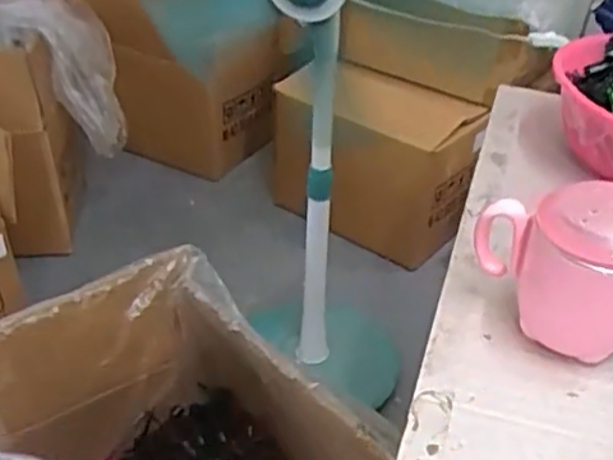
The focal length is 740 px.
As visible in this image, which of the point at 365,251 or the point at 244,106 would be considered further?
the point at 244,106

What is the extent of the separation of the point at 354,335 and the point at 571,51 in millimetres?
1107

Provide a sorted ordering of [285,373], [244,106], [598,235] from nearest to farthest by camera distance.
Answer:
[598,235] → [285,373] → [244,106]

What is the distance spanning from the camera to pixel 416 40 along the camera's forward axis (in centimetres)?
145.0

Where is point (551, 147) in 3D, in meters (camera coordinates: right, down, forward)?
(0.231, -0.078, 0.686)

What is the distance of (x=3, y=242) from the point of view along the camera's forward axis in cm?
125.3

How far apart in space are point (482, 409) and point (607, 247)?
11.6 cm

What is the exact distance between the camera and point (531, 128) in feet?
2.26

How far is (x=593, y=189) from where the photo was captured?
0.42 metres

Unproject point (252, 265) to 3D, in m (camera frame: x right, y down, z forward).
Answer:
(-0.125, 0.084, 1.753)

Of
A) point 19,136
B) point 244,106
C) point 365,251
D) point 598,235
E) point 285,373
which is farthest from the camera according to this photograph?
point 244,106

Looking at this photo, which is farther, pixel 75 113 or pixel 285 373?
pixel 75 113

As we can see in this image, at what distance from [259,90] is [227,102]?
0.08 m

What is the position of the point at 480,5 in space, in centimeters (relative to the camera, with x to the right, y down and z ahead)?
(34.7, -44.2, 147.1)

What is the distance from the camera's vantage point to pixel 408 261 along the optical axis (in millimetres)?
1604

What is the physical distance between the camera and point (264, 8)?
105.1 centimetres

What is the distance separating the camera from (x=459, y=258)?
0.52m

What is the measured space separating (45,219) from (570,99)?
1.23 meters

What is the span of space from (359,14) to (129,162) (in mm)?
735

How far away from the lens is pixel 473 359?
1.460 feet

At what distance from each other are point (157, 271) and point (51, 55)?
756 mm

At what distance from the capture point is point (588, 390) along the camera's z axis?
0.43m
